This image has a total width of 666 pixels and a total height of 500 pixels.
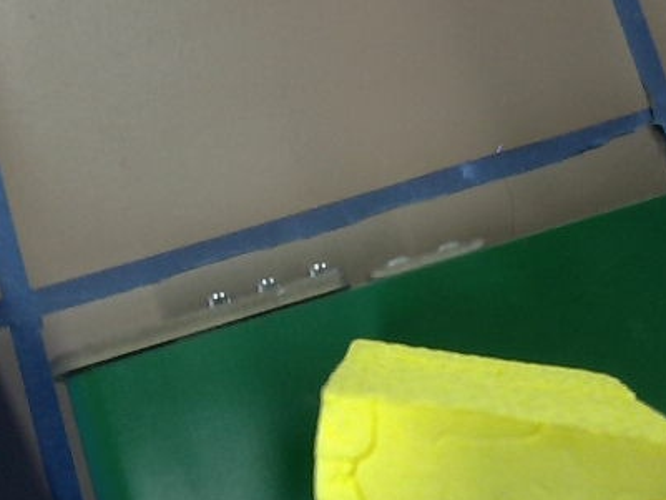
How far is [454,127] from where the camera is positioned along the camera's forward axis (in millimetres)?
281

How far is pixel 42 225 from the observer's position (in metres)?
0.28

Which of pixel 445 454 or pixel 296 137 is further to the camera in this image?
pixel 296 137

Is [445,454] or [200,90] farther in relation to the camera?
[200,90]

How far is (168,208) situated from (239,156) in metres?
0.03

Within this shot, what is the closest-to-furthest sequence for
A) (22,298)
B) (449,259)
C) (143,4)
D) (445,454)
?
(445,454) < (449,259) < (22,298) < (143,4)

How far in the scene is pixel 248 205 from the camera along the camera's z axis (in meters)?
0.28

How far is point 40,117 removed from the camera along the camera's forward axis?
0.956 ft

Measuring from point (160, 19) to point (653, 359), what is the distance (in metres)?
0.21

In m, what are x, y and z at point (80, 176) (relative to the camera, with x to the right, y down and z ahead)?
(-0.089, -0.026, 0.286)

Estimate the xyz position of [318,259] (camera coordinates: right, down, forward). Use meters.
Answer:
(-0.005, 0.004, 0.275)

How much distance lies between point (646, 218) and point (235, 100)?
0.505 ft

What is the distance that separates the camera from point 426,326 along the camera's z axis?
202 millimetres

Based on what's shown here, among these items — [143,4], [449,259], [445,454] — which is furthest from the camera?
[143,4]

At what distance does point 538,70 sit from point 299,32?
8.9 centimetres

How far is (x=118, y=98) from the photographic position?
0.29 meters

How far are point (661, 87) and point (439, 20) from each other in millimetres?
86

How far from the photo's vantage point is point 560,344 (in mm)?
199

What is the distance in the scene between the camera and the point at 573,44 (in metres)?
0.28

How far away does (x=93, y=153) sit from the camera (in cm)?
28.7

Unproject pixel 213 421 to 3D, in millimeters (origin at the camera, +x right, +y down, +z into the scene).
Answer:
(-31, 44, 200)

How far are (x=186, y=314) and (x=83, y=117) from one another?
0.08 m

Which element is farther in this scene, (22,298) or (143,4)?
(143,4)
